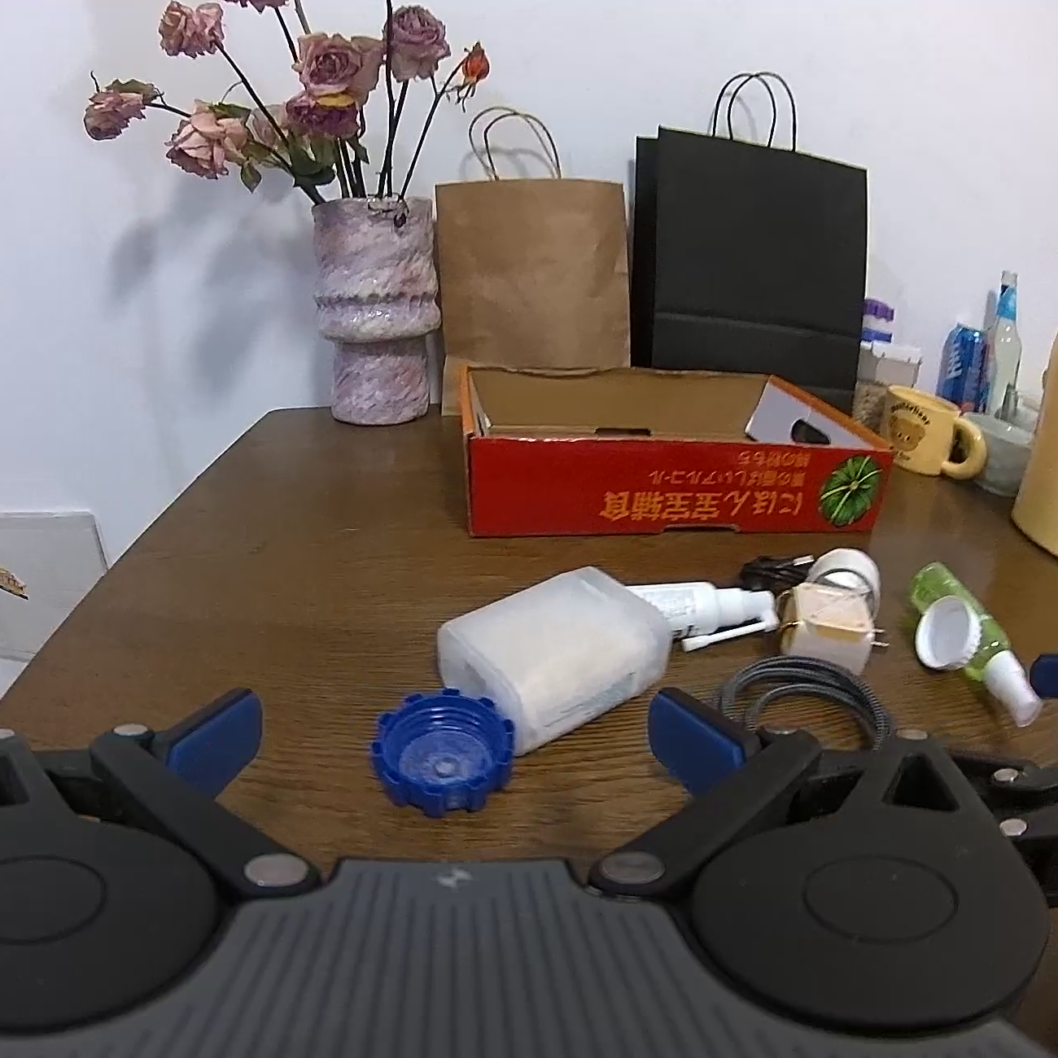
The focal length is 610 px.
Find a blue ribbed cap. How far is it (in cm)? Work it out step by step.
Position in the image: (443, 751)
Edges: (370, 752), (513, 752)
Span in pixels = 513 - 370 = 143 px
Physical span ≈ 5.3 cm
Depth = focal length · physical span / span in pixels = 610 · 5.3 / 143 = 22.6 cm
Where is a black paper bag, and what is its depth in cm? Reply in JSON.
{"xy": [760, 233], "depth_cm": 51.0}
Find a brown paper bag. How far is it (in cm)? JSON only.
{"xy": [530, 255], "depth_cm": 58.8}
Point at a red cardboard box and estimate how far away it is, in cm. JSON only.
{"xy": [624, 449], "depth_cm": 36.9}
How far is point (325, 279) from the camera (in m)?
0.561
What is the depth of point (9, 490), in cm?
82.4
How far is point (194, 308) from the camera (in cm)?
68.7
